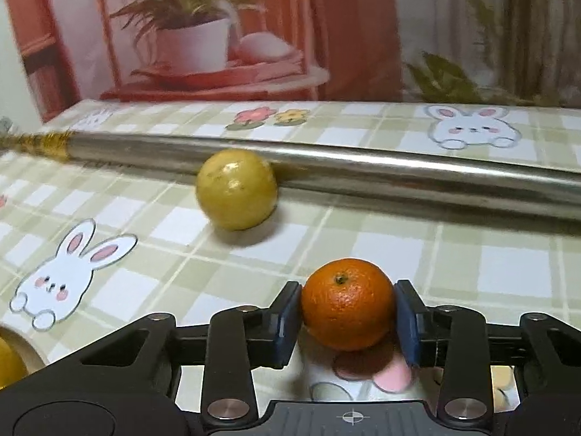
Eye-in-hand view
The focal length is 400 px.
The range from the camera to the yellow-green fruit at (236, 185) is 22.0 centimeters.
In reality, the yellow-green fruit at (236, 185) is 4.8 centimeters wide.
